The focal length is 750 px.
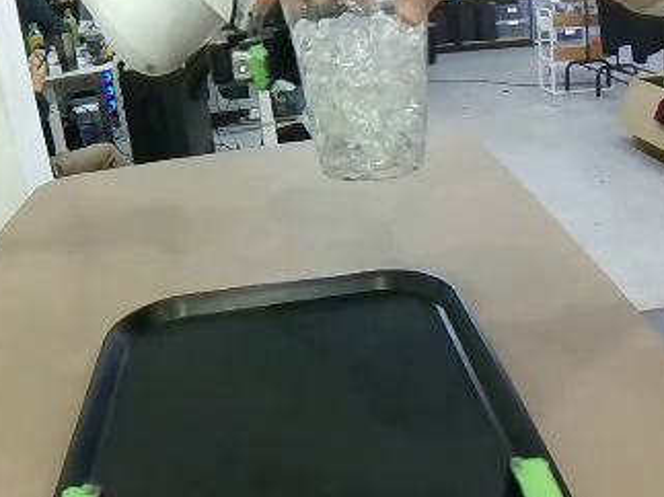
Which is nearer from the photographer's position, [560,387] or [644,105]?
[560,387]

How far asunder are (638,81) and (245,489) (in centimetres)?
370.3

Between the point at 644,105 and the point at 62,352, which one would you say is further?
the point at 644,105

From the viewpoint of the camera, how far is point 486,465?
38.8cm

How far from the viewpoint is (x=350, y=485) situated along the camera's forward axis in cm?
38.8

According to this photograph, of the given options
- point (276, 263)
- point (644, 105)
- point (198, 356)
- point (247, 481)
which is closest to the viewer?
point (247, 481)

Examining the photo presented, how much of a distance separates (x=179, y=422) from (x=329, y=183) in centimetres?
43.1

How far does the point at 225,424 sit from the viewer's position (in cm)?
45.1

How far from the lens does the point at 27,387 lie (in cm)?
51.4

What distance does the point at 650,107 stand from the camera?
343.8 cm

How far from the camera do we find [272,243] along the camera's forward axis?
2.310 ft

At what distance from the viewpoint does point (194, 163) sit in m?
0.996

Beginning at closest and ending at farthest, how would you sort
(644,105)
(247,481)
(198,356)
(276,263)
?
(247,481), (198,356), (276,263), (644,105)

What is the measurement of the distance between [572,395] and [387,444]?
0.389 feet

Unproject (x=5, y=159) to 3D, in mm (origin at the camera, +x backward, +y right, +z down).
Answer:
(-1843, -859, -242)

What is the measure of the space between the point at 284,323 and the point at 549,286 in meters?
0.205

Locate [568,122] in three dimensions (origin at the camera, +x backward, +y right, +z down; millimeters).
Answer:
(-4162, 1377, -723)

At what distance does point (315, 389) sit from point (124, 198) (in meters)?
0.516

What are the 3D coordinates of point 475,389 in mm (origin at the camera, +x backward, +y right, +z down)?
(-453, 90, 86)

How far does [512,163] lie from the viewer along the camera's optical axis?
3654 mm

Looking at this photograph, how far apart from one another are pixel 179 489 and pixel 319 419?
3.76 inches

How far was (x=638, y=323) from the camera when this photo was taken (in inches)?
19.50

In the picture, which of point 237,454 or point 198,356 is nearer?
point 237,454
